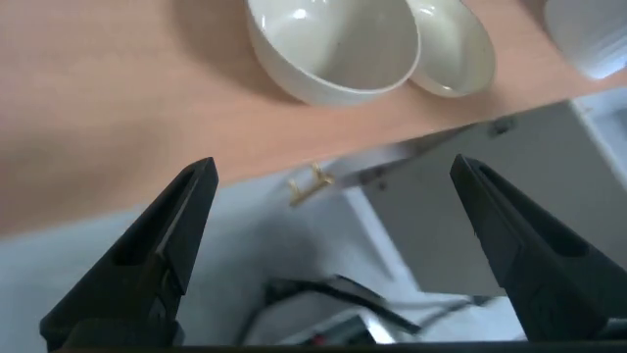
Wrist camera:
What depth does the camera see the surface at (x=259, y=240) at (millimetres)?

968mm

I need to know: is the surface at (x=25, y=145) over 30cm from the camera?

nope

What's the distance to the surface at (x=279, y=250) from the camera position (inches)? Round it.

39in

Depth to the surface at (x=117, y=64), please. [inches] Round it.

8in

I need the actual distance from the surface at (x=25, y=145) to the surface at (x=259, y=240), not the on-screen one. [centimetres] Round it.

82cm

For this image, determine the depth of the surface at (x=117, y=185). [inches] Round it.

7in

